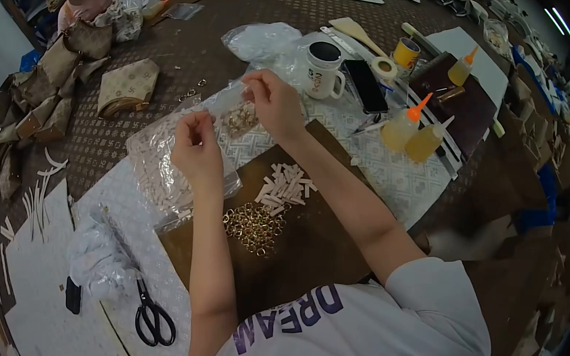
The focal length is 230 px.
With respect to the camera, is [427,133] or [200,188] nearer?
[200,188]

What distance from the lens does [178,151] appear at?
0.286 metres

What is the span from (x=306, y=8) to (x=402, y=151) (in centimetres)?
68.6

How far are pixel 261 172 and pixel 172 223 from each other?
222 millimetres

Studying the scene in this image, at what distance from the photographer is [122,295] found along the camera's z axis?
0.369 m

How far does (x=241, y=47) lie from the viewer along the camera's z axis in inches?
22.70

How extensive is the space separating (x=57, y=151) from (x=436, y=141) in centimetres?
116.7

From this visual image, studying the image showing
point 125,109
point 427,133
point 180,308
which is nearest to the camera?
point 180,308

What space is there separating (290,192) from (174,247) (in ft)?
0.884

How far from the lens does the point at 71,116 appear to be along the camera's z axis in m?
0.538

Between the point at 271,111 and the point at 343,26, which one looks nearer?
the point at 271,111

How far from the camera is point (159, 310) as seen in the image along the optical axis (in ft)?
1.210

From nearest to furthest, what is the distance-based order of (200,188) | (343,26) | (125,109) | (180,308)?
1. (200,188)
2. (180,308)
3. (125,109)
4. (343,26)

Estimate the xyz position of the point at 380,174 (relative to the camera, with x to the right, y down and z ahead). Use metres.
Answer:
(0.229, -0.009, 0.507)

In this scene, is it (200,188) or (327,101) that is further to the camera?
(327,101)

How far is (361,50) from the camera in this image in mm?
636

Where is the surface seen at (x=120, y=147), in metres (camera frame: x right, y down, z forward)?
(-0.451, -0.090, 0.501)

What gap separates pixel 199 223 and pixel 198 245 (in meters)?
0.037

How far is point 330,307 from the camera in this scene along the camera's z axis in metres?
0.250

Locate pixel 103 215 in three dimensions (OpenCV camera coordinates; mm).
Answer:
(-451, 93, 422)

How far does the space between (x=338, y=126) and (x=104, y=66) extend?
3.084 feet

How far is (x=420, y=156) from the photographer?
1.687 feet

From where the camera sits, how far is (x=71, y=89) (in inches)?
21.02
